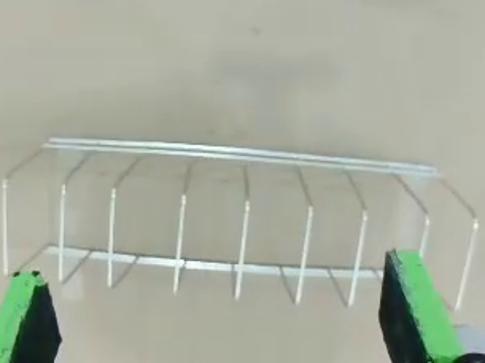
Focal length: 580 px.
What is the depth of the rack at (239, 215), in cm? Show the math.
Real size ≈ 11.8 cm
Edge pixels: (233, 298), (244, 149)
Size in pixels = √((244 − 233)² + (298 − 149)²) = 149 px
Depth = focal length × real size ÷ size in pixels = 580 × 11.8 ÷ 149 = 45.9 cm
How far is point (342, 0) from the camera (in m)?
0.412
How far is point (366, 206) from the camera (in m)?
0.430
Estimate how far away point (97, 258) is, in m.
0.440
